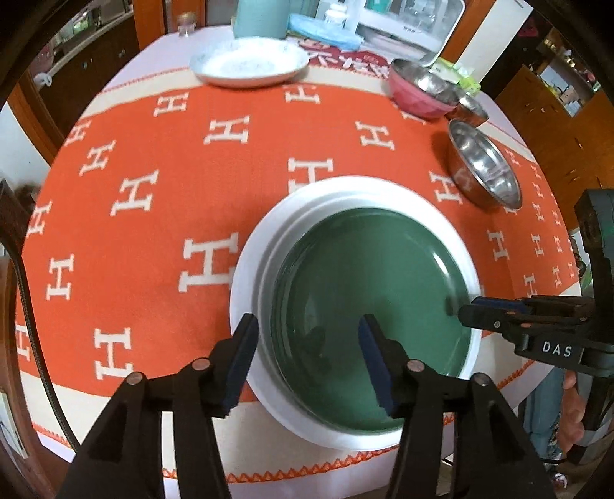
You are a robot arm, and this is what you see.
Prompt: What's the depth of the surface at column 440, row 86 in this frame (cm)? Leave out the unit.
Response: 26.0

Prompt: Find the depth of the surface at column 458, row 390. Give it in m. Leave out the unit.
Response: 0.062

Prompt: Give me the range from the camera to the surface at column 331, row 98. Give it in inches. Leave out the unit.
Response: 10.3

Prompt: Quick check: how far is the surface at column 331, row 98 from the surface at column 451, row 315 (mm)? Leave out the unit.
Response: 296

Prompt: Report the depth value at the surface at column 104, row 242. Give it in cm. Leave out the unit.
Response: 15.3

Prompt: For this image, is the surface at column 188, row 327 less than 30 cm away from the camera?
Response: yep

